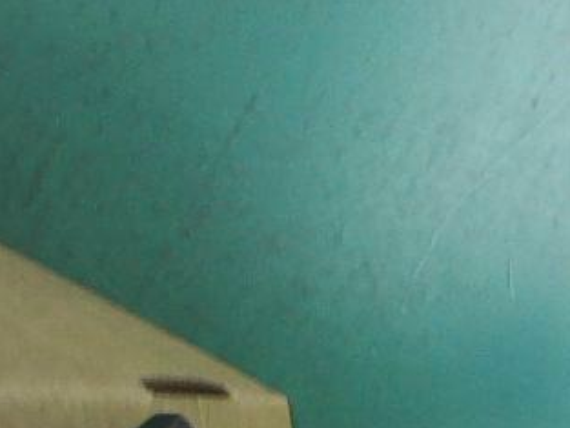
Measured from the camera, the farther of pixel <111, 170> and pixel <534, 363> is pixel <111, 170>.
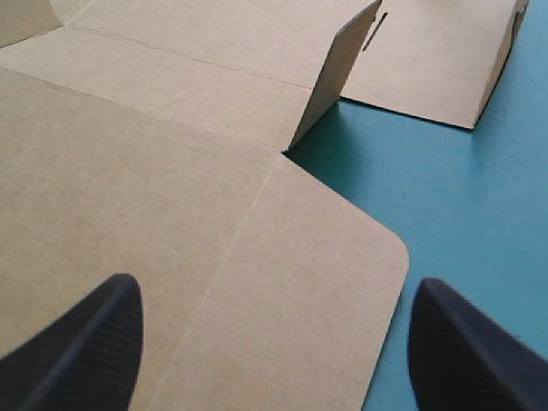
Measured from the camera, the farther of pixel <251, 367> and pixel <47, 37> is pixel <47, 37>.
